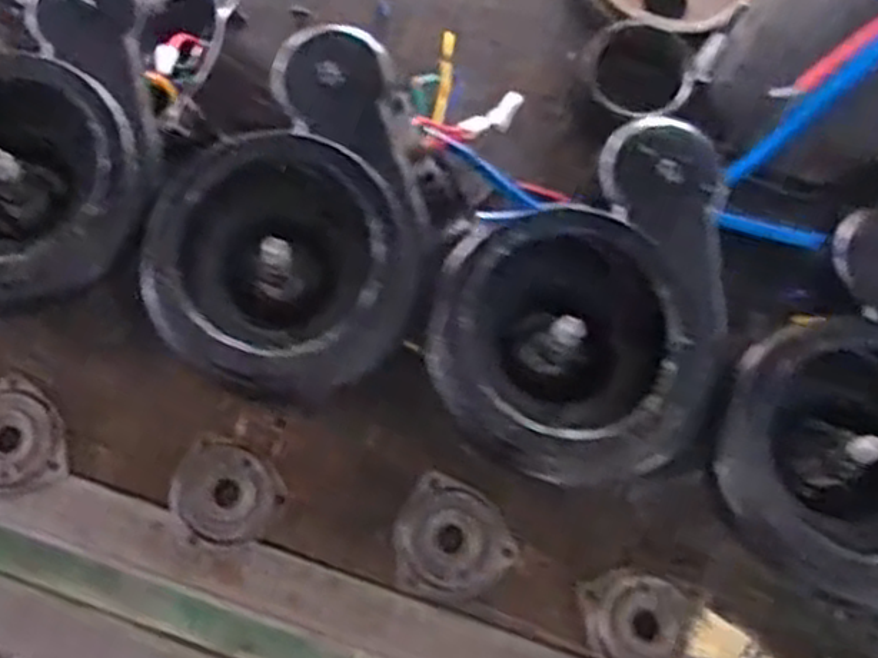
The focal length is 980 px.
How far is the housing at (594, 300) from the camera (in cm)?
43.2
